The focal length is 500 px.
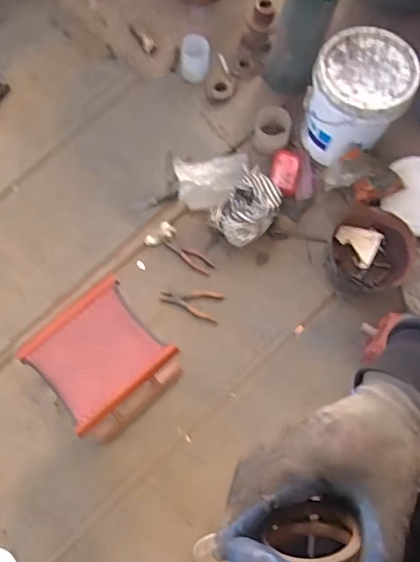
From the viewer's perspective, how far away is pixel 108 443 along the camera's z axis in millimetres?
1376

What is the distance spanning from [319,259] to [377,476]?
1286 millimetres

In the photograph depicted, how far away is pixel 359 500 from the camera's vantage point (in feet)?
1.120

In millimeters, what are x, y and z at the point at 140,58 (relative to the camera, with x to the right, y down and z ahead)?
(-249, -766, 1773)

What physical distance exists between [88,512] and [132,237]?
2.615 ft

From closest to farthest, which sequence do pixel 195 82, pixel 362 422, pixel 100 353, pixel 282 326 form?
pixel 362 422 < pixel 100 353 < pixel 282 326 < pixel 195 82

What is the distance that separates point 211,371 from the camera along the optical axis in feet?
4.712

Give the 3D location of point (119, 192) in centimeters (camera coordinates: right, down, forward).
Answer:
(-29.9, -28.3, 163.2)

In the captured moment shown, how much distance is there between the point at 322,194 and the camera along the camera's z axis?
5.430ft

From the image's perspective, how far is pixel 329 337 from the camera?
150.3 cm

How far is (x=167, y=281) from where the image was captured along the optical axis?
1.516 m

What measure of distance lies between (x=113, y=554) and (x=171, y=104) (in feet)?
4.563

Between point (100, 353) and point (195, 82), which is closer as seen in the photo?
point (100, 353)

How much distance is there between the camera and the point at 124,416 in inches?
54.46

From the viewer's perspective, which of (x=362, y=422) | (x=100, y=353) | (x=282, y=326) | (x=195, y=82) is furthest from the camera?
(x=195, y=82)

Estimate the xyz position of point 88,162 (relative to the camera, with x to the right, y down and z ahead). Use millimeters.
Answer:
(-401, -382, 1638)

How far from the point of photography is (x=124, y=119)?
5.573ft

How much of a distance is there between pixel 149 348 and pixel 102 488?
457 millimetres

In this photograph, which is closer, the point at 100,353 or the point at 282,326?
the point at 100,353

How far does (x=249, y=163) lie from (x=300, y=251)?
33.3 centimetres

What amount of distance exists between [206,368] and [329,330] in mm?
386

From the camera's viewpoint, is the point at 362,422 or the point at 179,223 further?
the point at 179,223

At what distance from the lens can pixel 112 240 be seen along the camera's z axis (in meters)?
1.615
